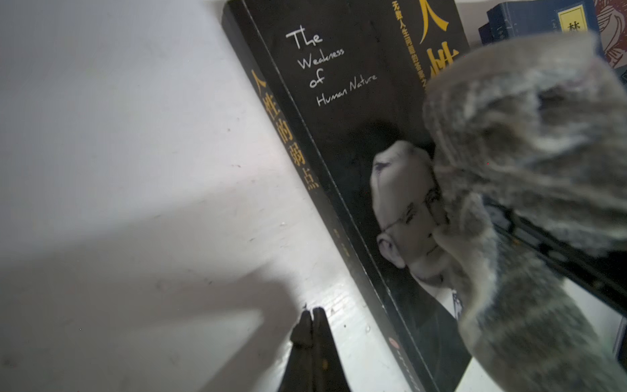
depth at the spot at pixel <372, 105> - 11 centimetres.
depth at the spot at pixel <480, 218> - 8 centimetres.
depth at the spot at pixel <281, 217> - 11 centimetres.
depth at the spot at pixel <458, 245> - 9 centimetres.
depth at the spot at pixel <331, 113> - 10 centimetres.
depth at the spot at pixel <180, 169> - 9 centimetres.
